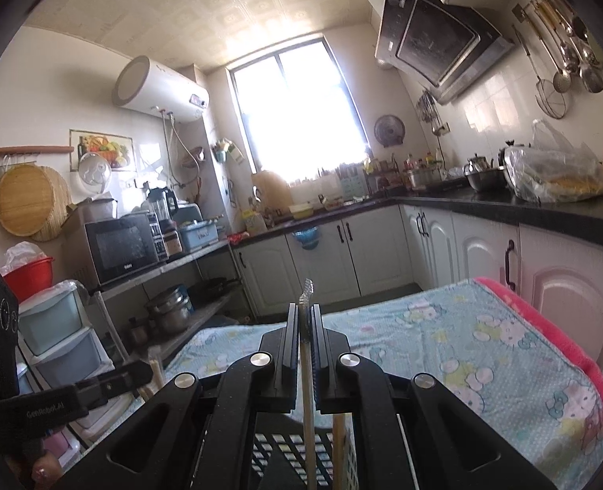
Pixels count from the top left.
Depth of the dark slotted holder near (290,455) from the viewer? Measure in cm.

Approximately 14.3 cm

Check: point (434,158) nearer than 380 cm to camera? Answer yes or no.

Yes

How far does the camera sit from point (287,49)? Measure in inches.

Approximately 80.5 in

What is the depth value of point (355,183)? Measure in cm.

Approximately 207.0 cm

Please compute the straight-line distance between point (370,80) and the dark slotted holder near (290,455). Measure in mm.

Approximately 2576 mm

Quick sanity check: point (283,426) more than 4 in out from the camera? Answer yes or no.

Yes

